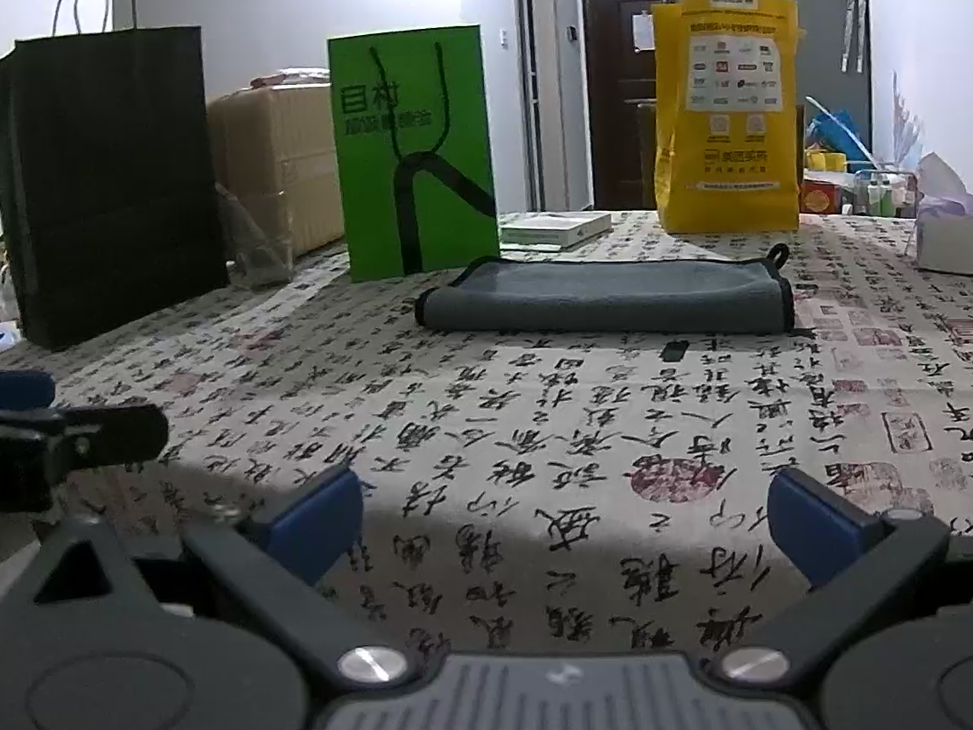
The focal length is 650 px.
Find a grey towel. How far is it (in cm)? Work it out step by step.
Position in the image: (694, 295)
Endpoints: (416, 306), (790, 288)
Apparent span = √((790 − 416)² + (306 − 288)²) = 374 px
Actual span ≈ 29.0 cm
Distance from the camera = focal length × actual span ÷ apparent span = 650 × 29.0 ÷ 374 = 50.4 cm
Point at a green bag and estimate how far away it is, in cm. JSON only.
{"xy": [407, 94], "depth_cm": 65.0}
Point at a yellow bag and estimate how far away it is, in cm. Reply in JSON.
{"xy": [728, 86], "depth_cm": 73.2}
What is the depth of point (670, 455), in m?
0.315
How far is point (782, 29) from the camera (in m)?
0.725
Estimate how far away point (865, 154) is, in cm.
263.5
